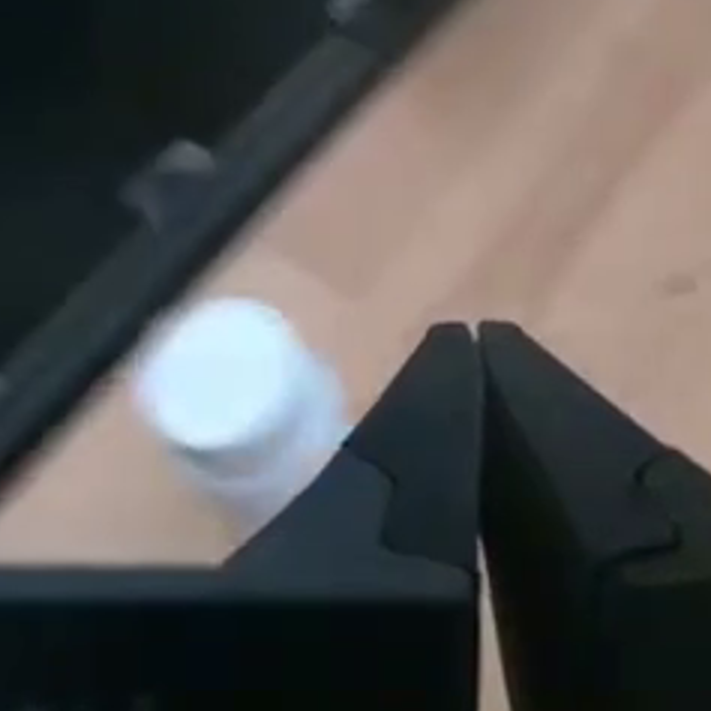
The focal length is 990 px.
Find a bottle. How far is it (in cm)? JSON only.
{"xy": [241, 397], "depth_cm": 20.2}
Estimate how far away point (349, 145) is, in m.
0.332
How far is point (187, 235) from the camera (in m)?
0.319
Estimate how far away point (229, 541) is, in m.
0.260
